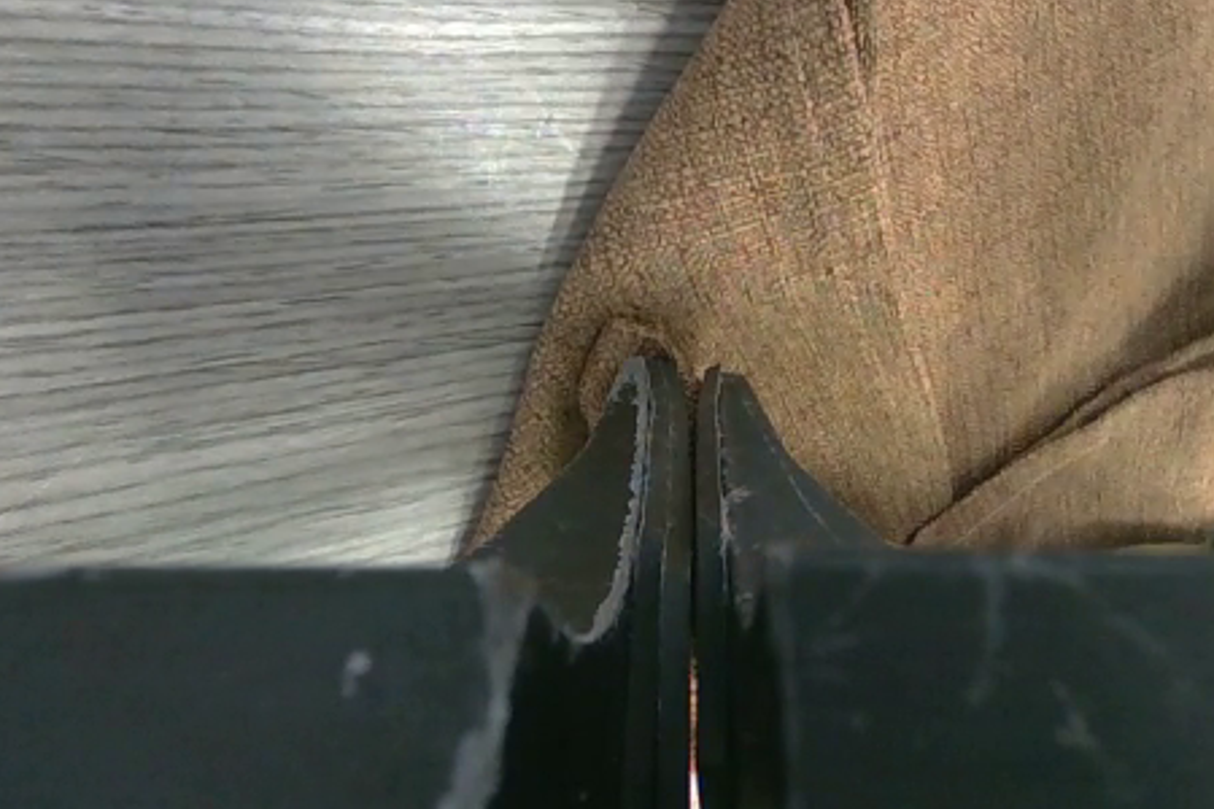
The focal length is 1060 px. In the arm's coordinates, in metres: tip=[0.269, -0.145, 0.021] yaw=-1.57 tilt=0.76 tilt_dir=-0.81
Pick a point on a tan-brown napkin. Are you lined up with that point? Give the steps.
Tan-brown napkin: pixel (1037, 173)
Spot straight below the gripper: (644, 358)
Error right in the image ≈ 0.087 m
Error up in the image ≈ 0.014 m
Image right, in the arm's axes = (cos(yaw), sin(yaw)) = (cos(-1.57), sin(-1.57)) = (0.001, -1.000)
Image up, in the arm's axes = (-sin(yaw), cos(yaw)) = (1.000, 0.001)
Move = error right × image right + error up × image up = 0.087 × (0.001, -1.000) + 0.014 × (1.000, 0.001) = (0.014, -0.087) m
New position = tip + move = (0.269, -0.145) + (0.014, -0.087) = (0.283, -0.232) m
Length of the move = √(0.014² + (-0.087)²) = 0.088 m
Lined up (within 0.02 m)? 0.088 ≥ 0.02, so no
